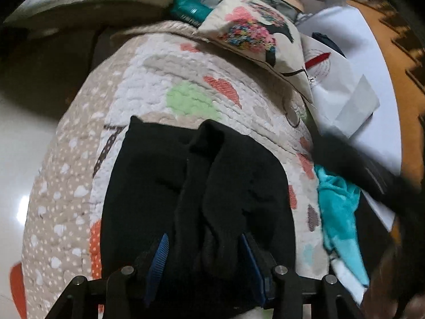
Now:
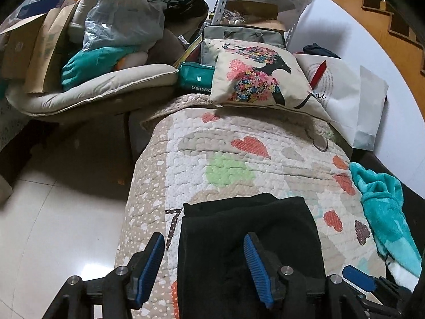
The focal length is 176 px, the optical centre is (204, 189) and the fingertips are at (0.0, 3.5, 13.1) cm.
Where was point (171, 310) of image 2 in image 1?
[88, 264]
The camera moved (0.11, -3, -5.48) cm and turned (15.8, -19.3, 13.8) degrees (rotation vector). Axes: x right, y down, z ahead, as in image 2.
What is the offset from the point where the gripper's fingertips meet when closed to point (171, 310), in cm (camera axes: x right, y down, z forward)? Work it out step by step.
Match in image 1: (88, 264)
Lens distortion: too large to triangulate
Depth ~ 16.2 cm
Right of the camera ~ -3.7 cm
Down from the camera ~ 13.6 cm
From the fingertips = (right, down, depth) - fingertips = (-3.7, 13.6, 16.2) - (0.0, 3.5, 13.1) = (-3.7, 10.1, 3.1) cm
Between the fingers? no
